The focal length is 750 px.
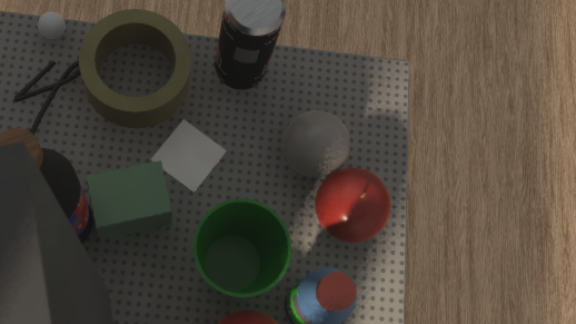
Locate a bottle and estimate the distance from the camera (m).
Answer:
(320, 300), 0.599 m

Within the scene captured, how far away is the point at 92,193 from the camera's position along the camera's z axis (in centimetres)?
64.9

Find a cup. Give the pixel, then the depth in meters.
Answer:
(241, 247), 0.713 meters

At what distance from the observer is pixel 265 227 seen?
66.7 cm

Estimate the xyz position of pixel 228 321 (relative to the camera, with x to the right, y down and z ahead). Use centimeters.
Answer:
(-5.1, 13.5, 64.4)

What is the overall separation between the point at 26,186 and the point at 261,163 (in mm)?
491

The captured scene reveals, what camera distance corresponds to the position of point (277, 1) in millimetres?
646

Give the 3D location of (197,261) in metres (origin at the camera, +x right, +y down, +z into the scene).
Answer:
(-0.074, 0.081, 0.615)

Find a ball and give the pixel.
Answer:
[51,25]

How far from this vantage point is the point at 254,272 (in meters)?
0.709

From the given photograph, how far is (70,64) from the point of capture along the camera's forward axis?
74.0cm

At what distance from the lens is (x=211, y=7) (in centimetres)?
176.5

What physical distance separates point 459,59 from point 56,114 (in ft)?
4.231

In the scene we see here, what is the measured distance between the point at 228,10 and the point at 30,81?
0.225m

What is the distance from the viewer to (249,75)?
722 millimetres

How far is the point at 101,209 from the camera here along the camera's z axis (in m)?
0.646
